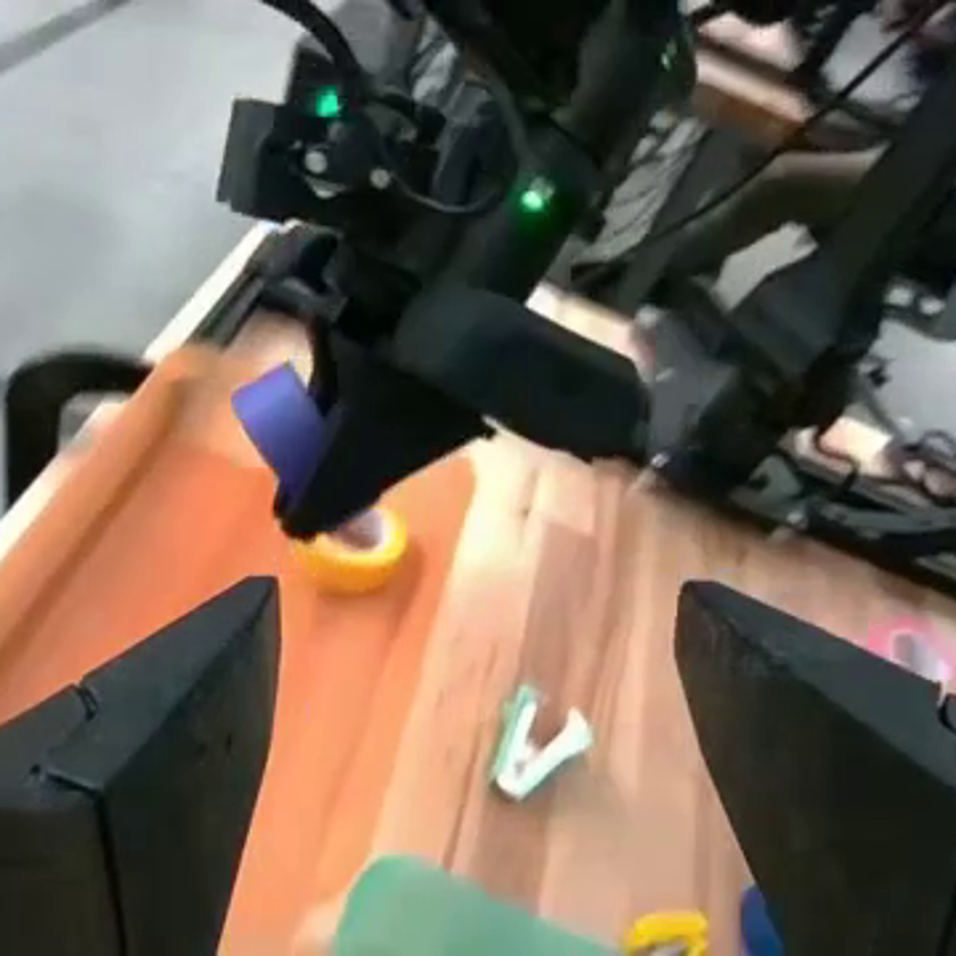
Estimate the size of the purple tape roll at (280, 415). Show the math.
Real size ≈ 3.8 cm
Edges: (257, 379), (312, 471)
Size in the image = √((312 - 257)² + (471 - 379)²) = 107 px
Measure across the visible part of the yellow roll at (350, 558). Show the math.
Real size ≈ 6.1 cm
Edges: (310, 576), (408, 534)
Size in the image = √((408 - 310)² + (576 - 534)²) = 107 px
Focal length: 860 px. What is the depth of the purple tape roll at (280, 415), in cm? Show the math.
Depth = focal length × real size / size in the image = 860 × 3.8 / 107 = 30.5 cm
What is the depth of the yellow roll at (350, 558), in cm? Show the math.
Depth = focal length × real size / size in the image = 860 × 6.1 / 107 = 49.0 cm
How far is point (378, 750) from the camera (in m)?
0.43
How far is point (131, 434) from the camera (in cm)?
47.3
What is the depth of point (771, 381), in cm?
56.5
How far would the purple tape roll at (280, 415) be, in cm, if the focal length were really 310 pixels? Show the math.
Depth = focal length × real size / size in the image = 310 × 3.8 / 107 = 11.0 cm
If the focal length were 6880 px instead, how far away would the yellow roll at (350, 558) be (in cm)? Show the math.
Depth = focal length × real size / size in the image = 6880 × 6.1 / 107 = 392.2 cm
